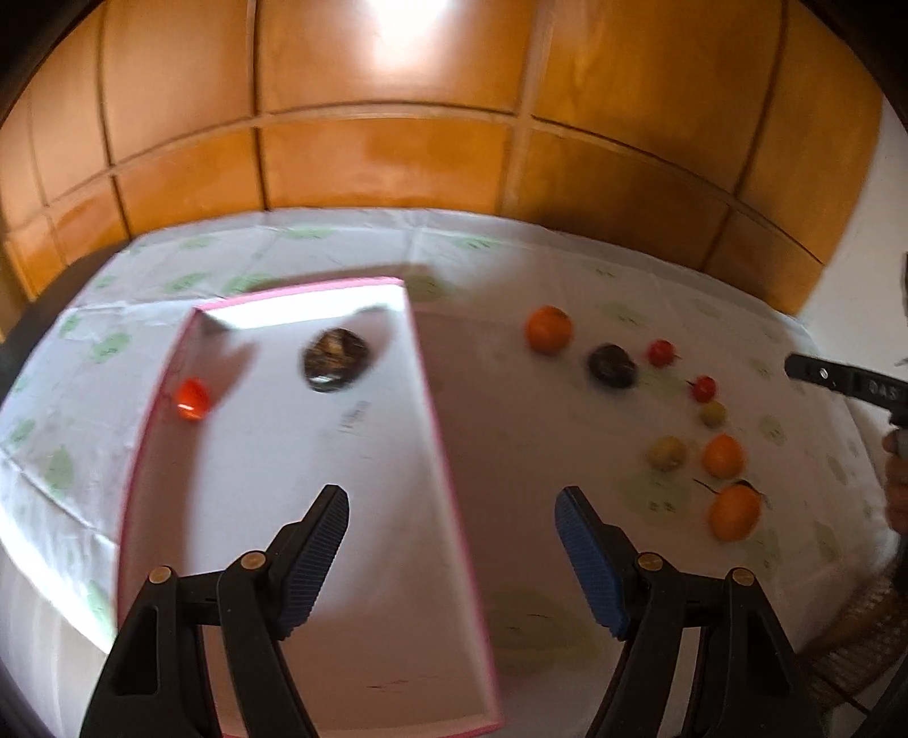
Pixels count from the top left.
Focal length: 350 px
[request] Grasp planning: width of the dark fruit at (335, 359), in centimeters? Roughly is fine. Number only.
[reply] 5
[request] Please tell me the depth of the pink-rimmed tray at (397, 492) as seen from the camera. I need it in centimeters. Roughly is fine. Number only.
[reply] 19
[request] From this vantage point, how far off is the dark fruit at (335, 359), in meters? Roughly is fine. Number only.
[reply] 0.21
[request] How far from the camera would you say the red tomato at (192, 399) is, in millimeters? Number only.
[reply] 185
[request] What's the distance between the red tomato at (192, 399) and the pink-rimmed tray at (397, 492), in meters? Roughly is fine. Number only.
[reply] 0.15
